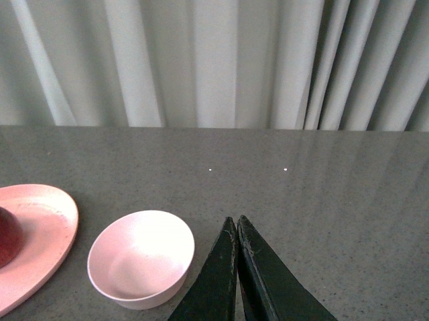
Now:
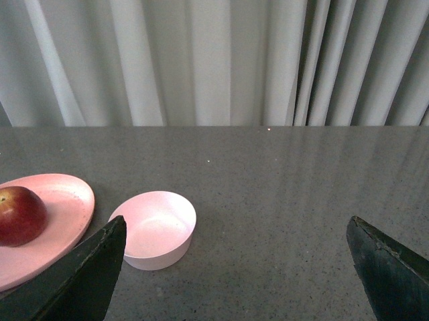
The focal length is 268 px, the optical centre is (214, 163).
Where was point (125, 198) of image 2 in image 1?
[114, 214]
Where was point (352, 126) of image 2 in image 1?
[368, 131]
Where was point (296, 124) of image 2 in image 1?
[307, 128]
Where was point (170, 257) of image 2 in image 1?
[162, 296]
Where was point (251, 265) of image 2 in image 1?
hidden
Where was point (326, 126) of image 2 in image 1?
[340, 130]
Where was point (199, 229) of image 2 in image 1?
[198, 255]
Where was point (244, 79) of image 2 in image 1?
[251, 78]
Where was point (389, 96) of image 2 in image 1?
[412, 99]
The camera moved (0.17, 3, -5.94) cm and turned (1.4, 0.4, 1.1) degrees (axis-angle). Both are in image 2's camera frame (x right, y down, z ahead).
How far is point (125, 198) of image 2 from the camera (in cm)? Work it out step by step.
Match in image 1: (114, 214)
Lens distortion: small
Without the rotation = (114, 214) rotated by (-1.4, -0.4, -1.1) degrees = (112, 223)
Parallax in y = 223 − 198 = 25 px
Pixels from centre = 223 − 163 = 60 px
Depth = (focal length × move down − pixels from centre × move ahead) / parallax = (268 × 3 − 60 × (-5.94)) / 25 = (804 − (-356.4)) / 25 = 1160.4 / 25 = 46.4 cm
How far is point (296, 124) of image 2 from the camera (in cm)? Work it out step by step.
Match in image 1: (307, 128)
Lens distortion: small
Without the rotation = (307, 128) rotated by (-1.4, -0.4, -1.1) degrees = (304, 133)
Parallax in y = 133 − 124 = 9 px, too small to triangulate
Depth ≈ 70.5 cm
